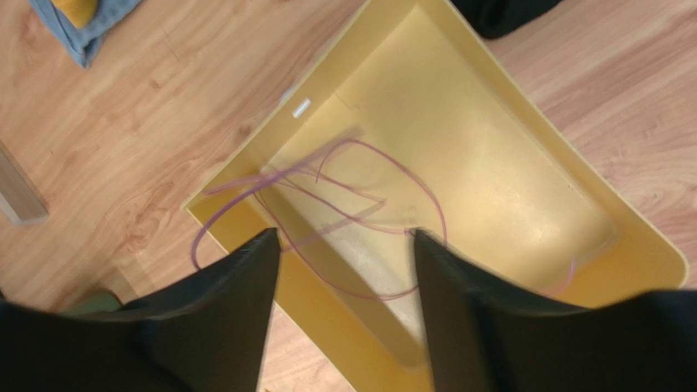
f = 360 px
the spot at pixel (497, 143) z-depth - 22cm
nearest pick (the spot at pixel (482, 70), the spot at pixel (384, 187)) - The spot at pixel (482, 70)
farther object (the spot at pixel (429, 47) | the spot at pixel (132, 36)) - The spot at pixel (132, 36)
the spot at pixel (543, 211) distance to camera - 22cm
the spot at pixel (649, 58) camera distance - 20cm
